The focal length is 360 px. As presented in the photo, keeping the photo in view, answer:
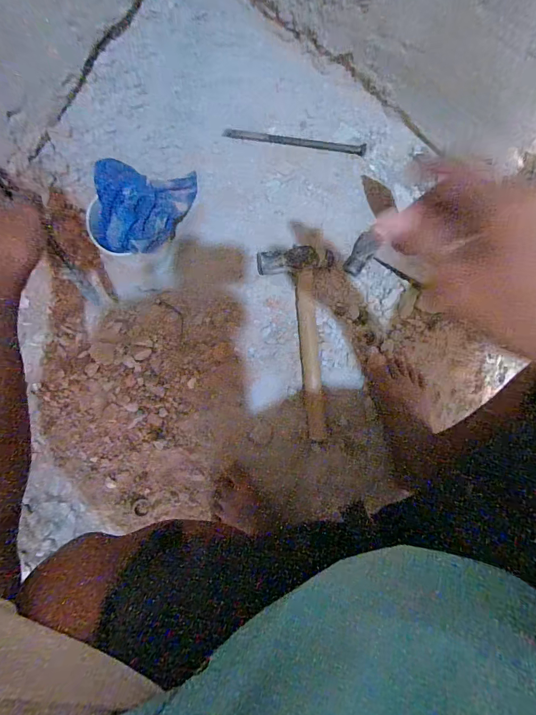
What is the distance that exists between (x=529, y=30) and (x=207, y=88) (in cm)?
45.4

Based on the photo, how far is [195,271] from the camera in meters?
0.593

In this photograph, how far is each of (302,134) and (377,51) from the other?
0.488 ft

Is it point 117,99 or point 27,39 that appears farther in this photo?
point 117,99

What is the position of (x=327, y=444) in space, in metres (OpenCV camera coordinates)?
(0.096, 0.141, 0.584)

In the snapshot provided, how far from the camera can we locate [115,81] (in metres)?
0.573

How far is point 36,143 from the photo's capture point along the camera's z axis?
0.532m

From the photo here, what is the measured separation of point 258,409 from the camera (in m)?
0.593

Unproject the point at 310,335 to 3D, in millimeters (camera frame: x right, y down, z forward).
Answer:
(69, -35, 592)

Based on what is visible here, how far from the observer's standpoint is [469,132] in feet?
1.755

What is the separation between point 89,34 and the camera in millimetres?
530

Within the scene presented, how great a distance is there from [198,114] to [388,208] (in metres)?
0.359

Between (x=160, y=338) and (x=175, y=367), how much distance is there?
5.3 cm

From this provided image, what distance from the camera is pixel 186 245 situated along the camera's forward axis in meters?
0.597

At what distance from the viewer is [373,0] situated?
45.7 cm

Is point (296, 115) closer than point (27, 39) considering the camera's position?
No

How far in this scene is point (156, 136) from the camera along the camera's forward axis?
1.979ft

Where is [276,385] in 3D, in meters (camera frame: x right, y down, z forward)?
(0.014, 0.046, 0.596)

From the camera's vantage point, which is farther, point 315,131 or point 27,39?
point 315,131

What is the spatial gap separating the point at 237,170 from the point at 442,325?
42.9 cm

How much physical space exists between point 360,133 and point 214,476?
609 mm
